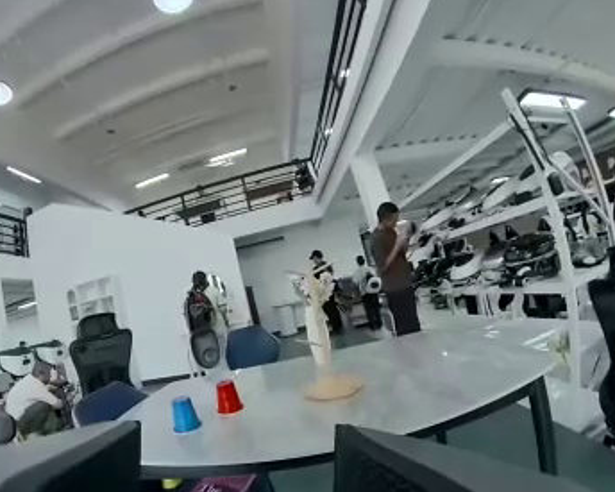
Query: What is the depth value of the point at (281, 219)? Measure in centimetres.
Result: Roughly 555.7 centimetres from the viewpoint.
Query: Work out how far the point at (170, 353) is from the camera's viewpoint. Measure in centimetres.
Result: 354.8 centimetres from the camera.
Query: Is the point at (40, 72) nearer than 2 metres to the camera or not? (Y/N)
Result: N
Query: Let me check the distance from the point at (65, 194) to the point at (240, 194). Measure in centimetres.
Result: 490.2 centimetres
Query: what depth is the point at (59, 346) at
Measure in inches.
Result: Approximately 121.4 inches.
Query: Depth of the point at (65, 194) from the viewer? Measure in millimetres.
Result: Roughly 5461 millimetres from the viewpoint.
